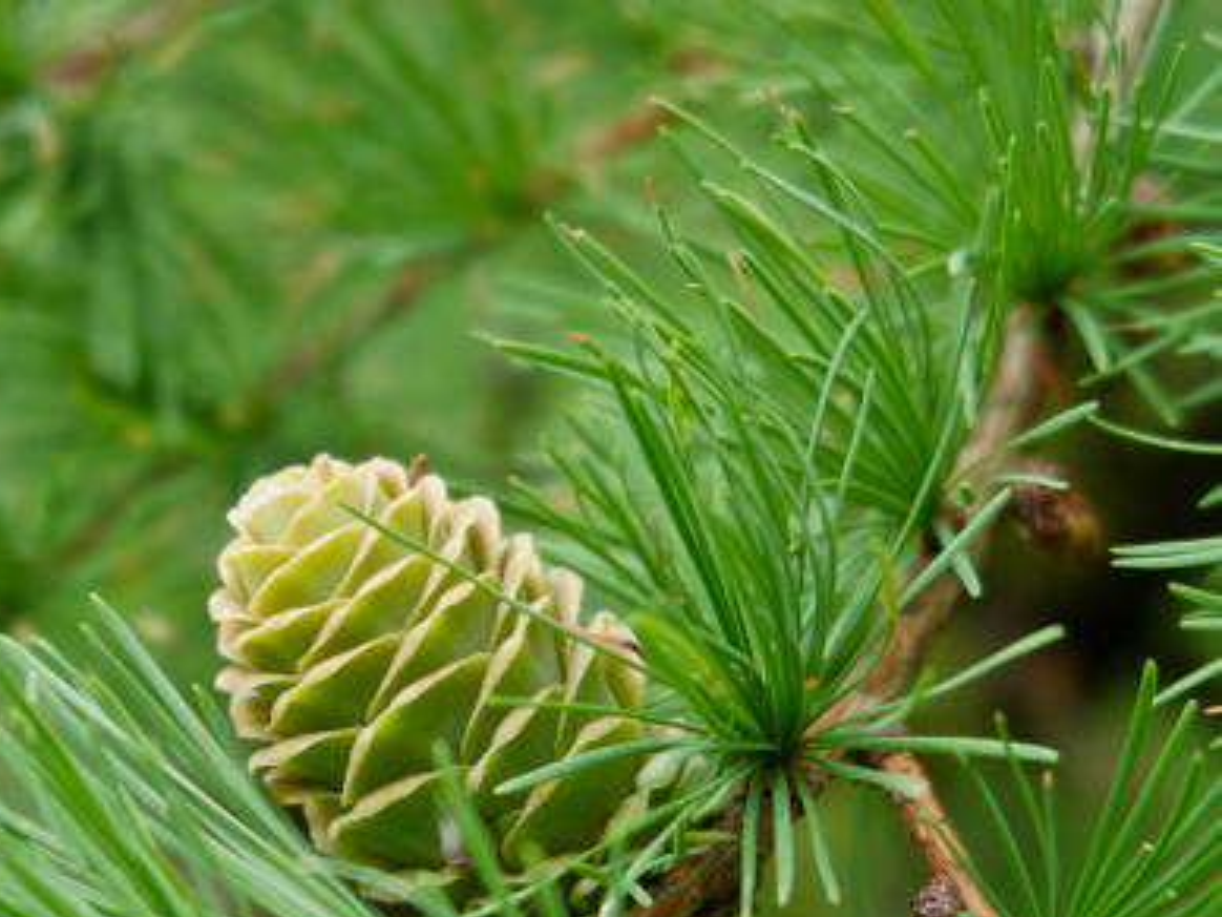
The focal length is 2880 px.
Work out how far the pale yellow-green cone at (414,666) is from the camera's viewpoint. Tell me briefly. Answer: Approximately 6.5 inches.
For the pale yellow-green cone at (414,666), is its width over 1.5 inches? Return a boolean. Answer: false
